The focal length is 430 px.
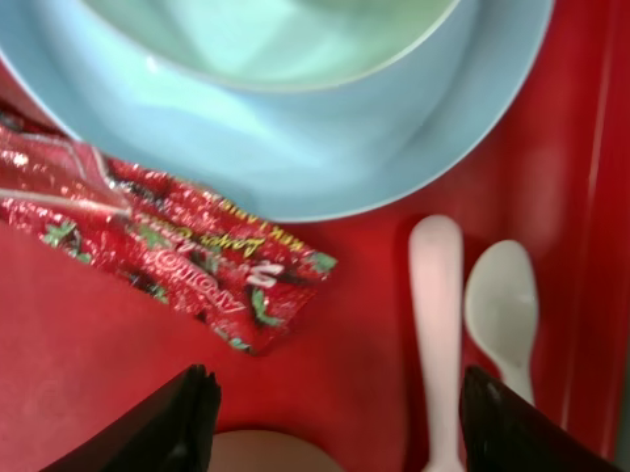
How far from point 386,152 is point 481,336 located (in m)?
0.087

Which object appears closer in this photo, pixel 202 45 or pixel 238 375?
pixel 202 45

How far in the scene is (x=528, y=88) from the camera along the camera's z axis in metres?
0.173

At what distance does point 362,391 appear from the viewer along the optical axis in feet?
0.583

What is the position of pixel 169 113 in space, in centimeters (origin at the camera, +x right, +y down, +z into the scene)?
(-4.9, -4.2, 14.8)

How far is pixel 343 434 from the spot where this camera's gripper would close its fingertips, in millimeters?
98

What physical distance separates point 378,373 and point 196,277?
3.34 inches

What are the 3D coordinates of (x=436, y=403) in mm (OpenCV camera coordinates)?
(51, 71, 177)

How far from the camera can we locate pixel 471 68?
0.516 ft

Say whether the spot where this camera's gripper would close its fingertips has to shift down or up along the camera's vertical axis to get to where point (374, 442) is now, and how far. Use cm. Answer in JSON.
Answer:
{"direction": "down", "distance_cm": 5.5}

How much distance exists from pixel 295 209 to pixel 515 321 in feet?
0.355

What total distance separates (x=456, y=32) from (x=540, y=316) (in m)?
0.127

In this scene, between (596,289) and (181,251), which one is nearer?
(181,251)

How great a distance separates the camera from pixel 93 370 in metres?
0.160

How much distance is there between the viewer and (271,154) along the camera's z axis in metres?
0.156

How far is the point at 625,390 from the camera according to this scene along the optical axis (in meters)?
0.186

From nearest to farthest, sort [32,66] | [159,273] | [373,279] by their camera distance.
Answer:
[32,66] < [159,273] < [373,279]

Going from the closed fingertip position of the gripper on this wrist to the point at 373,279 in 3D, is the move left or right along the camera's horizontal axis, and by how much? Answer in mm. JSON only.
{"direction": "right", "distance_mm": 19}

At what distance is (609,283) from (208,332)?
17.5 centimetres

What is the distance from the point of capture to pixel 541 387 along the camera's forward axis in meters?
0.192

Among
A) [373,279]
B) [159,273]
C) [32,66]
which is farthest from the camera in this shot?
[373,279]

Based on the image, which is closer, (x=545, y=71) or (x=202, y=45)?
(x=202, y=45)

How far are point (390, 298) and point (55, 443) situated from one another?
5.41 inches

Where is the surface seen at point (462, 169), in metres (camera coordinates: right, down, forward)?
(0.061, -0.027, 0.173)

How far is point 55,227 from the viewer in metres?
0.144

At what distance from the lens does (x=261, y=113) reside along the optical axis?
15.3cm

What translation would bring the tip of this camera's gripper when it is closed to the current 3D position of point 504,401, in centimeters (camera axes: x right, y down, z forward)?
(2.9, -0.5, -2.3)
